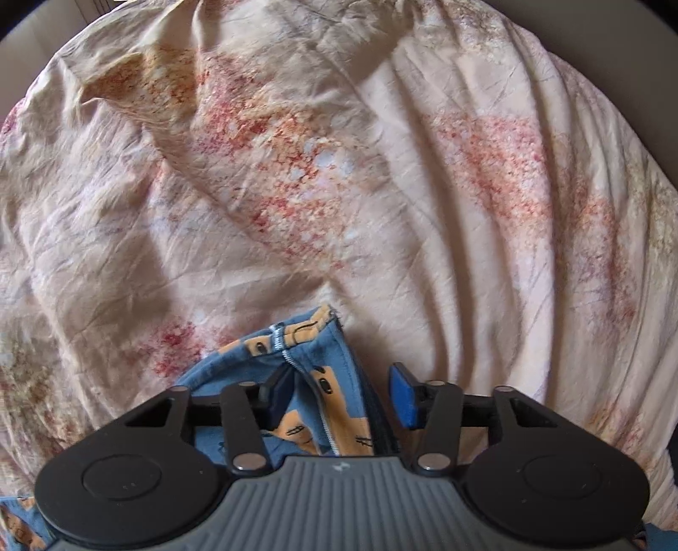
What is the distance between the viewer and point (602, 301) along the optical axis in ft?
0.677

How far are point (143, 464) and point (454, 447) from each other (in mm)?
71

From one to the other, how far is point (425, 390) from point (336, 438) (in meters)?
0.059

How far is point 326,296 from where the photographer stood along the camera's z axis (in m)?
0.191

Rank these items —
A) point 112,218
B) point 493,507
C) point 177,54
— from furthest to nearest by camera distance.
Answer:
point 177,54, point 112,218, point 493,507

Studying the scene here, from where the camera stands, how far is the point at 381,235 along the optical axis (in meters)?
0.190

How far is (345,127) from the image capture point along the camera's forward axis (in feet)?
0.670

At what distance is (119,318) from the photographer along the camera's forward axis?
6.51 inches

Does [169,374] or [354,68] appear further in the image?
[354,68]

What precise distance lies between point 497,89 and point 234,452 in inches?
13.02

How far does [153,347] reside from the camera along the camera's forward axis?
0.567ft

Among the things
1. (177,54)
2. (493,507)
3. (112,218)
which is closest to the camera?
(493,507)

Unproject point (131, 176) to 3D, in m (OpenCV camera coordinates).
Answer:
(-0.147, -0.081, 0.170)

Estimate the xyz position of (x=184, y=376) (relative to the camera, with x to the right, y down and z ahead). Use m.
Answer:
(-0.090, 0.046, 0.157)

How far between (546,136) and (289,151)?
8.80 inches

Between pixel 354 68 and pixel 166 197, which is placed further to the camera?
pixel 354 68

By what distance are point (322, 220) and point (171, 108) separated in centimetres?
17.0

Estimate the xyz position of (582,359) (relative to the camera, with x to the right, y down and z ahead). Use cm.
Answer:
(19.2, 5.3, 19.7)

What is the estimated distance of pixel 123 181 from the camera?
169mm

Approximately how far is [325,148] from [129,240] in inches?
5.72

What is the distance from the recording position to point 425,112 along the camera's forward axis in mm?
235

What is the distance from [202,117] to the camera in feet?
0.681
